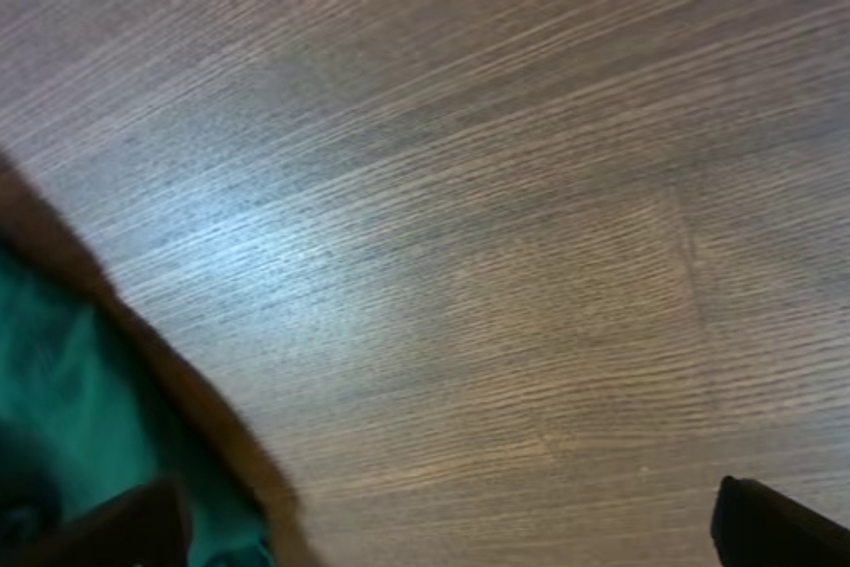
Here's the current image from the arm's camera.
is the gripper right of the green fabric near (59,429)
Yes
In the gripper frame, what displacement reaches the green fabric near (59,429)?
Left by 8.8 inches, down by 4.6 inches and forward by 6.6 inches
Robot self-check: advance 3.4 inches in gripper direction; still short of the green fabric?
Yes
